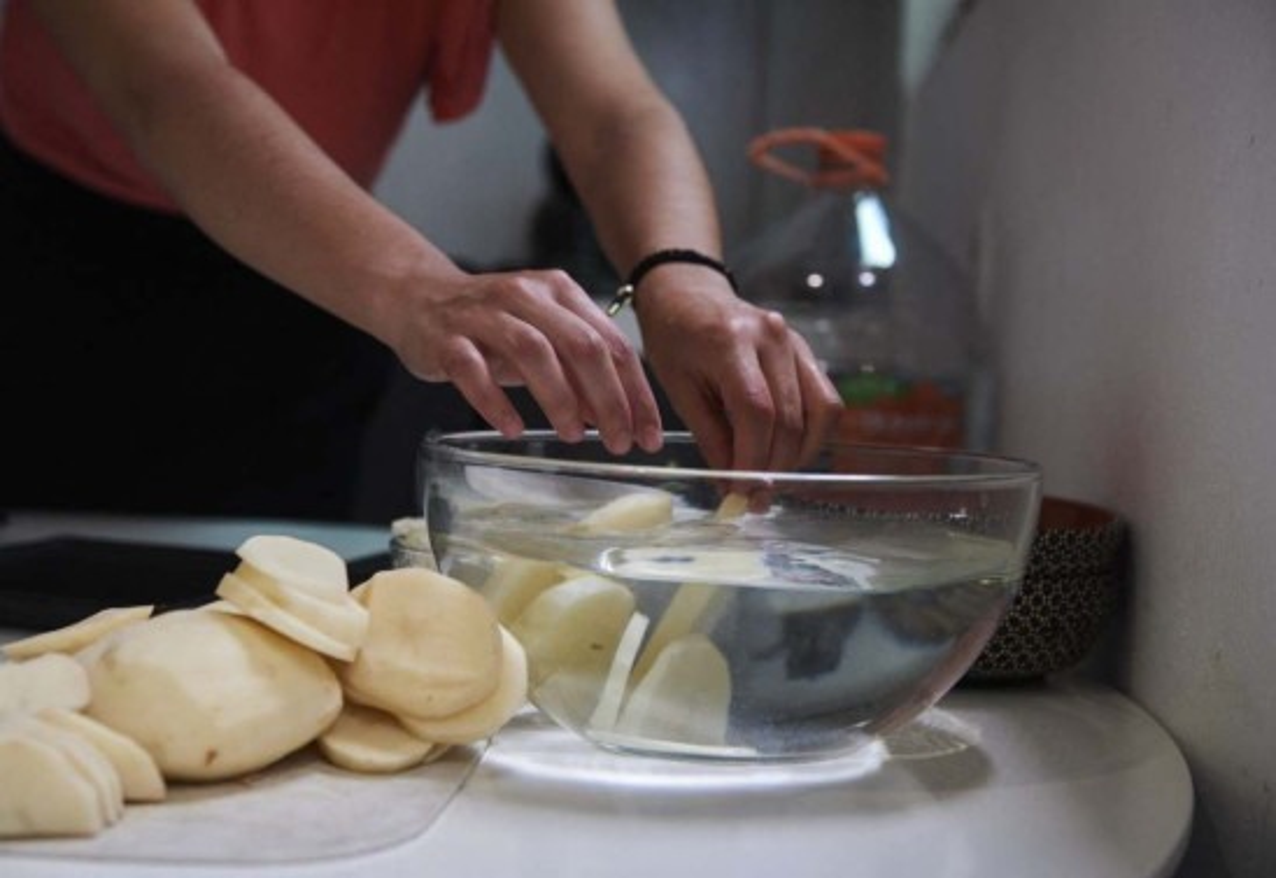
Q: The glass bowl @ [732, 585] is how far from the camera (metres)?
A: 0.778 metres.
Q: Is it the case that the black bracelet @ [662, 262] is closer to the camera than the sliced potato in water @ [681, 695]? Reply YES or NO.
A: NO.
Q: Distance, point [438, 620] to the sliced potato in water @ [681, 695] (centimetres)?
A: 9.3 centimetres.
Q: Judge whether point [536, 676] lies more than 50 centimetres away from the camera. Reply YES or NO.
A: YES.
